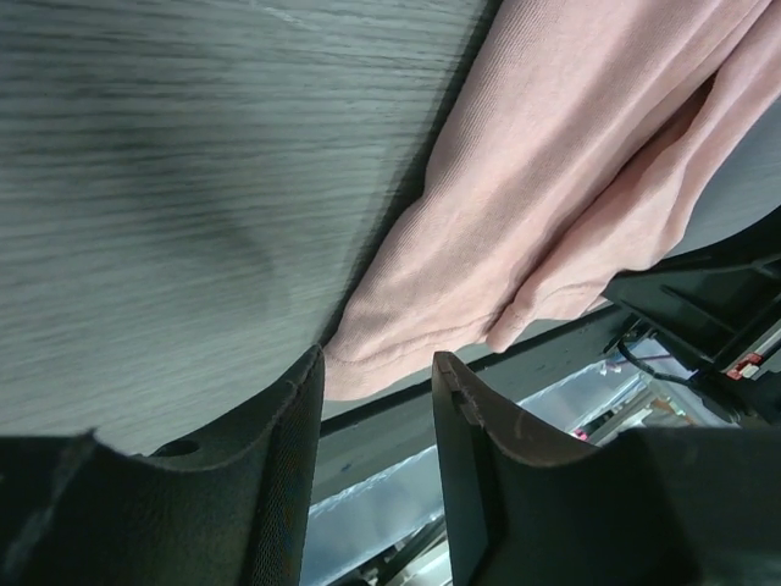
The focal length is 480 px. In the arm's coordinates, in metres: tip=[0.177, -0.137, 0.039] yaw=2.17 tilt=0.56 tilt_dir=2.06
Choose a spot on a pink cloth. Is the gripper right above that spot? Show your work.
Pink cloth: pixel (601, 110)
Spot straight below the gripper: (335, 290)
Gap right in the image ~ 0.094 m
Gap up in the image ~ 0.044 m
Image right, in the arm's axes = (cos(yaw), sin(yaw)) = (cos(2.17), sin(2.17)) = (-0.564, 0.826)
Image up, in the arm's axes = (-sin(yaw), cos(yaw)) = (-0.826, -0.564)
Move = gap right * image right + gap up * image up = 0.094 * (-0.564, 0.826) + 0.044 * (-0.826, -0.564) = (-0.089, 0.053) m
Goal = tip + move = (0.177, -0.137) + (-0.089, 0.053) = (0.088, -0.084) m
Distance to move = sqrt((-0.089)**2 + 0.053**2) = 0.104 m
Lined up (within 0.02 m)? 0.104 >= 0.02, so no
